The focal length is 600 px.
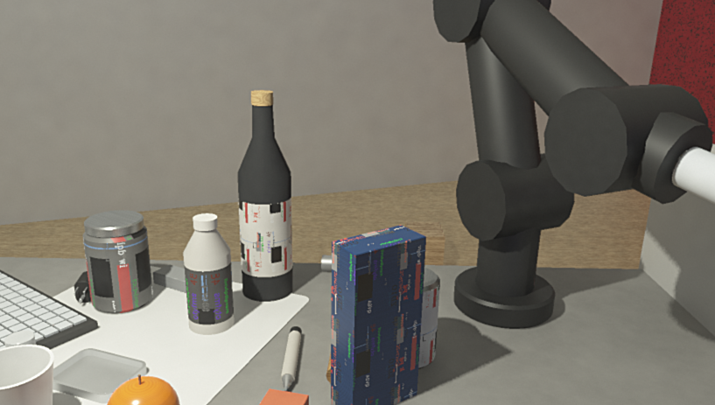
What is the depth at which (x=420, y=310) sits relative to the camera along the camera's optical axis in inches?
25.26

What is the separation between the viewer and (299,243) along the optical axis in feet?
9.25

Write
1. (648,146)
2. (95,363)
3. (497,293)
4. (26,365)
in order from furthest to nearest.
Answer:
(497,293), (95,363), (26,365), (648,146)

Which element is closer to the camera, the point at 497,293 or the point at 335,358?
the point at 335,358

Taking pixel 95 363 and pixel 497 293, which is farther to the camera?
pixel 497 293

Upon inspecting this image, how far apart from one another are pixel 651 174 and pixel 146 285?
661 millimetres

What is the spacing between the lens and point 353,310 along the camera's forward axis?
58.6 cm

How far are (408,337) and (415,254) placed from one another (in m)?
0.10

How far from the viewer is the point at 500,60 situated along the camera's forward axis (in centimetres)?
77.3

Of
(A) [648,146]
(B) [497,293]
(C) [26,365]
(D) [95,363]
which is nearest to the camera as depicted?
(A) [648,146]

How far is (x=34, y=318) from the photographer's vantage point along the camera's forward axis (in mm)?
787

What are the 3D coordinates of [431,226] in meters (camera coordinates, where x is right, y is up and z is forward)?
(0.297, -0.096, 2.419)

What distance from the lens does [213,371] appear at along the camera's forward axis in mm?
711

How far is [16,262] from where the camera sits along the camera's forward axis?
1.00 meters

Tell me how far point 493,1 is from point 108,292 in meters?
0.64

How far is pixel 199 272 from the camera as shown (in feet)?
2.50

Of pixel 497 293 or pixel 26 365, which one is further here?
pixel 497 293

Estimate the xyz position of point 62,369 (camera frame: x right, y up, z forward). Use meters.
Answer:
(-0.344, -0.195, 0.700)

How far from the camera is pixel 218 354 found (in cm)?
74.5

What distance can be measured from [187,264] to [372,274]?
11.53 inches

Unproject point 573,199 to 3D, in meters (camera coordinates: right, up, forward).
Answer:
(0.293, 0.003, 0.811)

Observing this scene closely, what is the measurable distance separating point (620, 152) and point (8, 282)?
0.85 metres

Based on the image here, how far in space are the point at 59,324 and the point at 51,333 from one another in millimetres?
22
